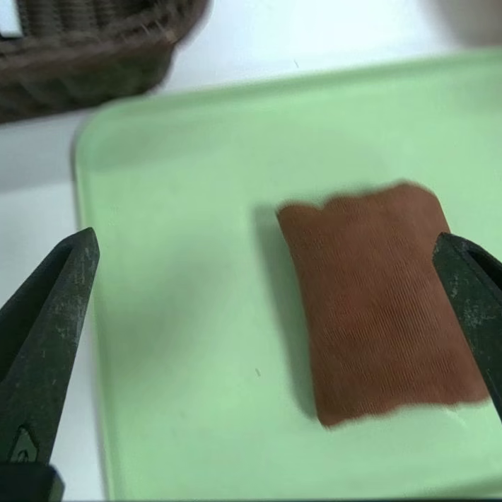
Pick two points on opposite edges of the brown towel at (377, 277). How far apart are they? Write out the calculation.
Physical size ≈ 10.4 cm
Edge pixels: (361, 196), (402, 404)
Size in the image = sqrt((402 - 361)^2 + (404 - 196)^2) = 212 px
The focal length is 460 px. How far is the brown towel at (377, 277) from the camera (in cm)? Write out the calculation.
Depth = focal length * physical size / size in the image = 460 * 10.4 / 212 = 22.6 cm
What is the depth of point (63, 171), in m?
0.29
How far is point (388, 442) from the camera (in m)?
0.25
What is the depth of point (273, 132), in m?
0.30
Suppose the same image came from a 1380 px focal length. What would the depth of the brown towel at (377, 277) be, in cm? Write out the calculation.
Depth = focal length * physical size / size in the image = 1380 * 10.4 / 212 = 67.7 cm
